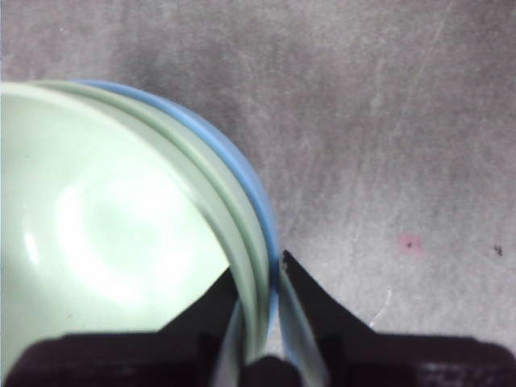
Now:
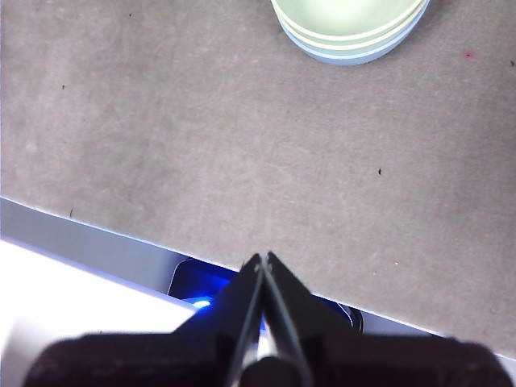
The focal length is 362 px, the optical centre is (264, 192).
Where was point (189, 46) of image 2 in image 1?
out of view
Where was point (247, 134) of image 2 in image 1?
out of view
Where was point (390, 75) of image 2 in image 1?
hidden
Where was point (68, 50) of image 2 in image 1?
out of view
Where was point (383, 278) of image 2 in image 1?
out of view
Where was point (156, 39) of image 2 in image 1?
out of view
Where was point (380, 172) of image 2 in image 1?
out of view
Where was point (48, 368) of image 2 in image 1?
on the gripper
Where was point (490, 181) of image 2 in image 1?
out of view
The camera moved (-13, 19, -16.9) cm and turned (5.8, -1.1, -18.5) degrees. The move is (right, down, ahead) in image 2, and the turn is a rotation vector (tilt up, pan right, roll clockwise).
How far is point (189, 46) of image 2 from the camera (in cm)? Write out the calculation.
In image 1: out of view, so can't triangulate
Depth: about 41.5 cm
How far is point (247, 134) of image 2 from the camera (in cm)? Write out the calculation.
In image 1: out of view, so can't triangulate
Depth: about 38.5 cm
